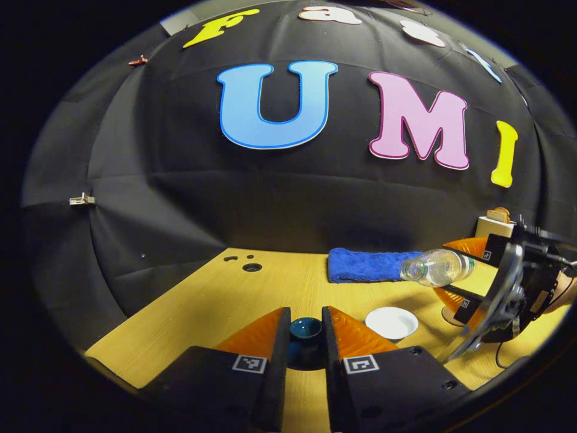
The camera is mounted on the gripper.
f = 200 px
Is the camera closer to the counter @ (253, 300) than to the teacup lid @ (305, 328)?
nope
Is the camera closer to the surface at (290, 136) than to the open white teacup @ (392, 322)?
nope
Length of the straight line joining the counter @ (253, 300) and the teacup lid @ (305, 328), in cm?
26.0 cm
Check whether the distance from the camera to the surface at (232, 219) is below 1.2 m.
yep
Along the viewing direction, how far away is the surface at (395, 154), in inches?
16.5 in
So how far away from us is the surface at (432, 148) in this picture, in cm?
39.0 cm
